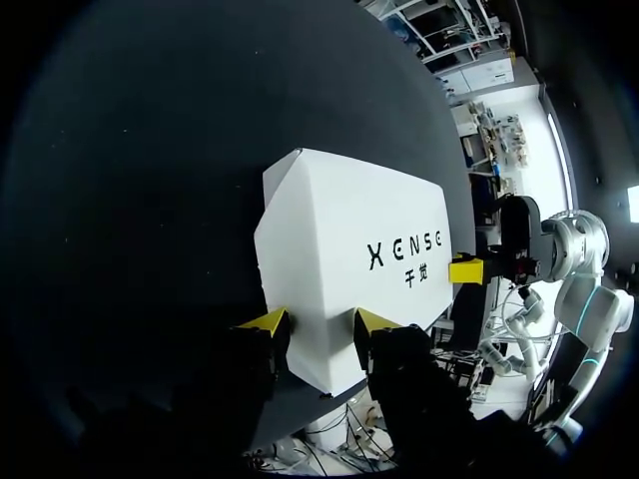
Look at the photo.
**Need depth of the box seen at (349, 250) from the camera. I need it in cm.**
~11.0 centimetres

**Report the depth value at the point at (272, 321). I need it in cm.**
~8.9 centimetres

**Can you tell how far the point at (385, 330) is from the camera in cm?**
~7.9 centimetres

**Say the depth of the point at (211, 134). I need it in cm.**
~10.4 centimetres

